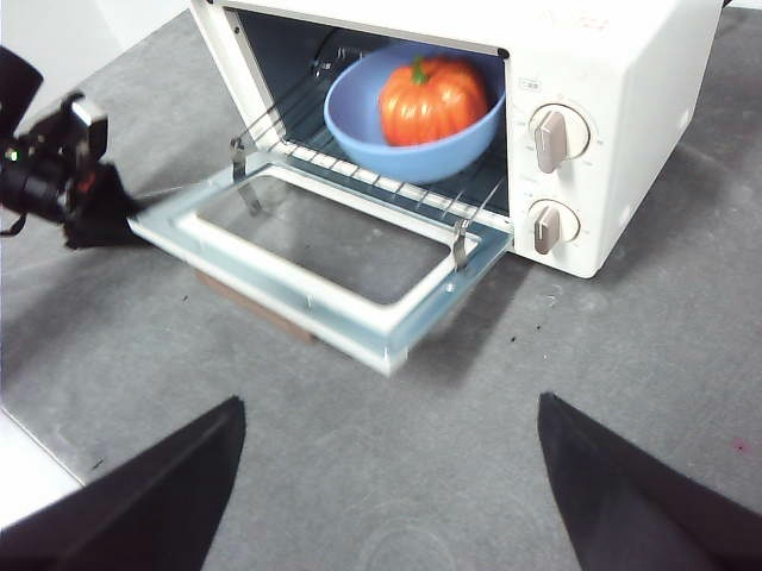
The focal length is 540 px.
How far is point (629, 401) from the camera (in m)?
0.361
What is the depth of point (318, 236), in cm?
51.8
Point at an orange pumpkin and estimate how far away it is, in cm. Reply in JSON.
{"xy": [432, 98], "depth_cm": 37.3}
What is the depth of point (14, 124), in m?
0.429
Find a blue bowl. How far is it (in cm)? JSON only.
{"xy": [350, 112], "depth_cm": 42.6}
